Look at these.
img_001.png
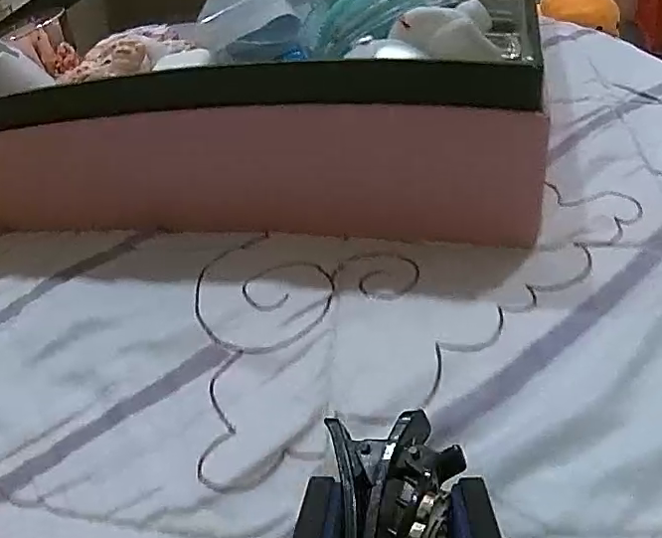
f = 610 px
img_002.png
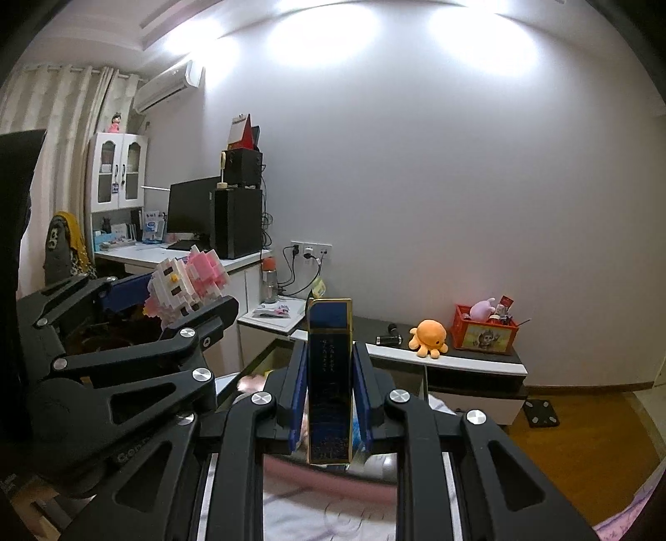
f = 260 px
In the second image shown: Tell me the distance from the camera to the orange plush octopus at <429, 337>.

The orange plush octopus at <429, 337> has a depth from the camera of 42.3 inches.

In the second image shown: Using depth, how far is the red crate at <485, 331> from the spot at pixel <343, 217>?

In the real scene, the red crate at <485, 331> and the spot at pixel <343, 217> are separated by 37.2 inches, point to point.

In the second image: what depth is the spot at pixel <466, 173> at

The z-distance from the camera to the spot at pixel <466, 173> is 42.9 inches.

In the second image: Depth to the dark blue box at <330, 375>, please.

The distance from the camera to the dark blue box at <330, 375> is 4.0 inches.

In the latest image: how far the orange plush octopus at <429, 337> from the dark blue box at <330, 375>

Going straight from the orange plush octopus at <429, 337> to the dark blue box at <330, 375> covers 42.9 inches.

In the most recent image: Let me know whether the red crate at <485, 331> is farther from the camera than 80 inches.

No

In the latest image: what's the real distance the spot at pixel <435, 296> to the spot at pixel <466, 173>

In the real scene, the spot at pixel <435, 296> and the spot at pixel <466, 173> are separated by 27.1 inches, point to point.

